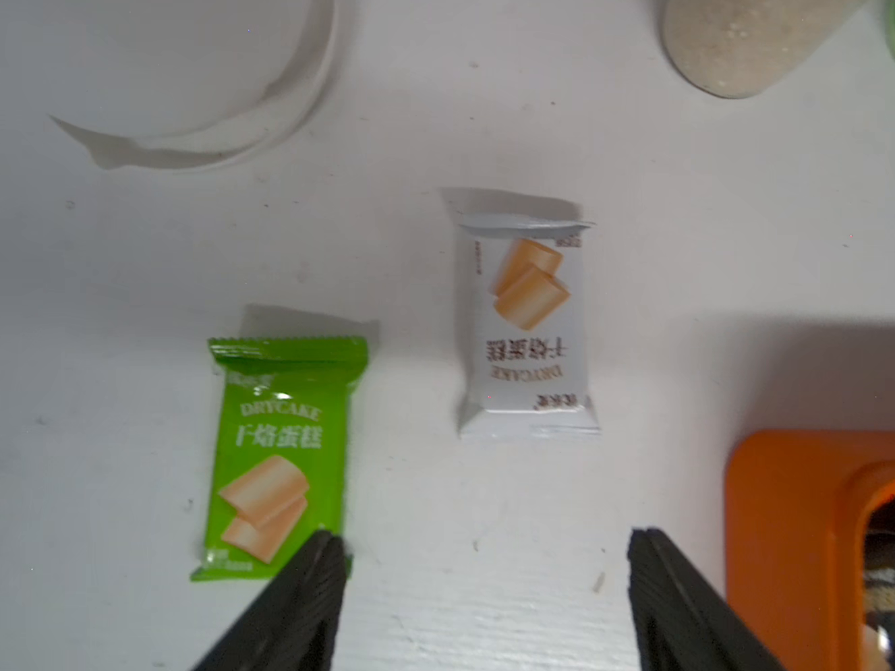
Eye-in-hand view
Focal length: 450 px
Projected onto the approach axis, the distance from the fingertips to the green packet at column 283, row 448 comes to 5.7 centimetres.
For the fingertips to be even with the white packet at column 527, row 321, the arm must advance 8.7 centimetres.
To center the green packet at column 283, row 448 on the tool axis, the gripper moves 7.2 centimetres left and 3.0 centimetres down.
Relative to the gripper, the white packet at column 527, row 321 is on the right.
